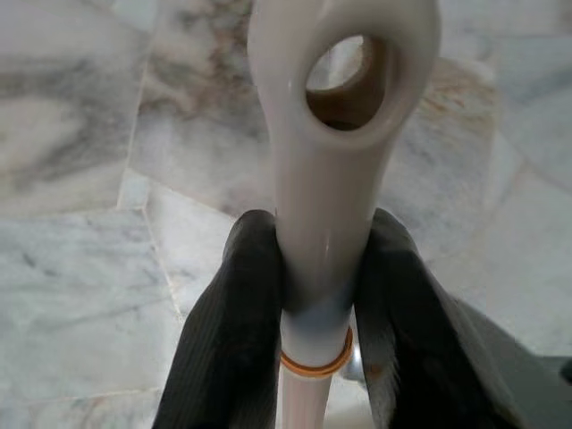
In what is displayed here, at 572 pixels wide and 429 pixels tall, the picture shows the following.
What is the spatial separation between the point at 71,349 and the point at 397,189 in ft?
2.13

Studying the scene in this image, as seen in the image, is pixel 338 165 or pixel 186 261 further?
pixel 186 261

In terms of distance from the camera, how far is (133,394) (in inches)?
25.49

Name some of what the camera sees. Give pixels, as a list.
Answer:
- white handle (334,134)

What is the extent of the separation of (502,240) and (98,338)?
0.76 m

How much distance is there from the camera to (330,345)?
0.10 m

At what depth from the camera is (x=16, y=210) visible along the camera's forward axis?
64.5 cm

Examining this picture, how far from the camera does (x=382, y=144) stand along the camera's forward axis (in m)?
0.06

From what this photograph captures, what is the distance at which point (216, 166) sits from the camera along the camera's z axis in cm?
66.1

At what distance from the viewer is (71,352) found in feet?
2.12

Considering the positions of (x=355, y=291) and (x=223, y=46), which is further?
(x=223, y=46)

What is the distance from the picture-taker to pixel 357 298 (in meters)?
0.09

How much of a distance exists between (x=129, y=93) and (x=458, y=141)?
61.2 cm

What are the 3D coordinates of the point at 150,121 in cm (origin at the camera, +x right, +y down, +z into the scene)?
(-25.1, -16.6, 65.8)

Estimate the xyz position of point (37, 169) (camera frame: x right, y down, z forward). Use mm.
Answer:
(-449, -79, 647)

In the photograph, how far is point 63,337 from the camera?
2.123 feet

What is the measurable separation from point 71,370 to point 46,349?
0.191ft

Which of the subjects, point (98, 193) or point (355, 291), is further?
point (98, 193)
